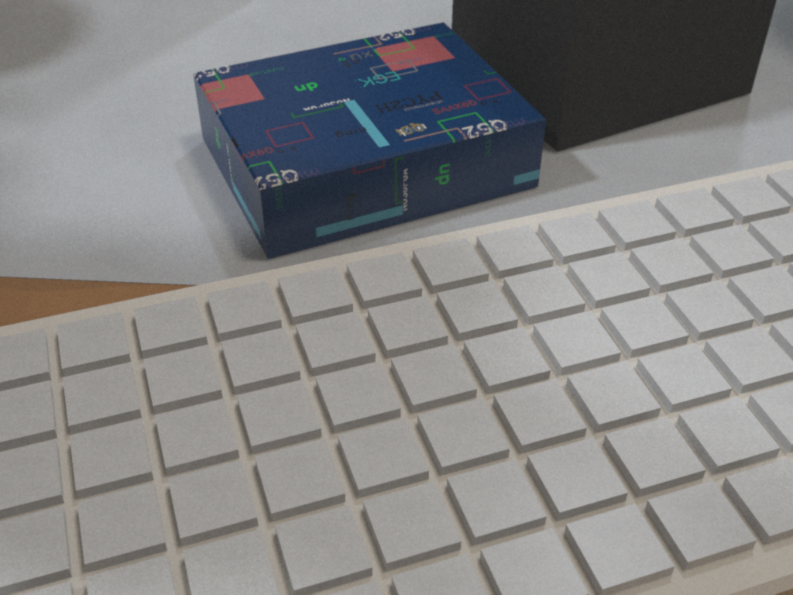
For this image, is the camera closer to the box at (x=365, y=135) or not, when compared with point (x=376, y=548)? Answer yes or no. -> no
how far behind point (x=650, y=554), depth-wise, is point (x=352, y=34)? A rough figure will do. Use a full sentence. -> Along the depth axis, point (x=352, y=34) lies beyond point (x=650, y=554) by 20 cm.
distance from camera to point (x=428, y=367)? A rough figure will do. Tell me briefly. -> From the lens, point (x=428, y=367) is about 24 cm away.
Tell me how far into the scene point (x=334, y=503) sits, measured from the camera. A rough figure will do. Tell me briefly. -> The z-distance from the camera to point (x=334, y=503) is 21 cm.
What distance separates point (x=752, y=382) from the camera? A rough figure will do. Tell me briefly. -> The scene depth at point (x=752, y=382) is 23 cm.
